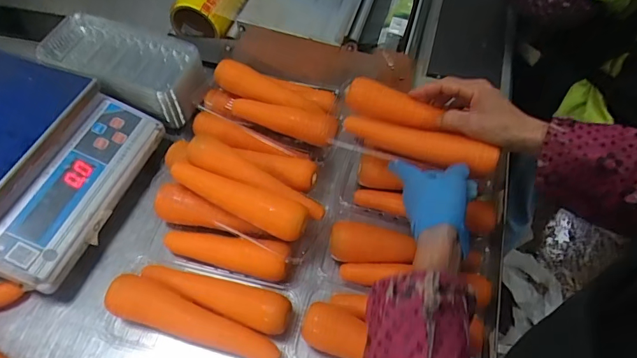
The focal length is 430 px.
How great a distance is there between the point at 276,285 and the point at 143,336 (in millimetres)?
172

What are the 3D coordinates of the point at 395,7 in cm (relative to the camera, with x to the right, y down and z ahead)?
(13.1, -29.3, 73.0)

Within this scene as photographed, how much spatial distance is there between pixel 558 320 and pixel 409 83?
455mm

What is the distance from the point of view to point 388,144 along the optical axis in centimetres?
54.1

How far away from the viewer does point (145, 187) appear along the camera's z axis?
636 mm

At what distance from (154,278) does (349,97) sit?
33.4 centimetres

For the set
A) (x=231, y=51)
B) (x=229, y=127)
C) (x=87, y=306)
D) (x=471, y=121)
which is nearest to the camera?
(x=471, y=121)

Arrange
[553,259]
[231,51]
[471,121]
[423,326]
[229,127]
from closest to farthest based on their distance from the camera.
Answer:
[423,326] → [471,121] → [229,127] → [231,51] → [553,259]

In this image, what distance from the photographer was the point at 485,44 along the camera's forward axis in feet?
2.58

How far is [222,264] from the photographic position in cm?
54.9

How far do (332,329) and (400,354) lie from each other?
159 mm

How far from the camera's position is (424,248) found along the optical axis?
40.4cm

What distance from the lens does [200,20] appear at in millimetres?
729

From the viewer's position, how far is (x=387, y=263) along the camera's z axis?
54.6 centimetres

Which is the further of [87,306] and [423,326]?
[87,306]

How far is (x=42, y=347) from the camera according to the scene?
514mm

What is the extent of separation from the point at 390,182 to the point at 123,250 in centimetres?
38.2

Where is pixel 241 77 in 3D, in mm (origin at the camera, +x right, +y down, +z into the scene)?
(-120, -158, 662)

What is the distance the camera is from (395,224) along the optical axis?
0.60 metres

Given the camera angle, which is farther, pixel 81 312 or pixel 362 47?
pixel 362 47

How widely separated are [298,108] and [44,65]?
0.39 meters

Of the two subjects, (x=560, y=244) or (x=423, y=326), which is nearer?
(x=423, y=326)

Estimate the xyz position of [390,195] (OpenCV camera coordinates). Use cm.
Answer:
(10.4, 2.3, 61.1)
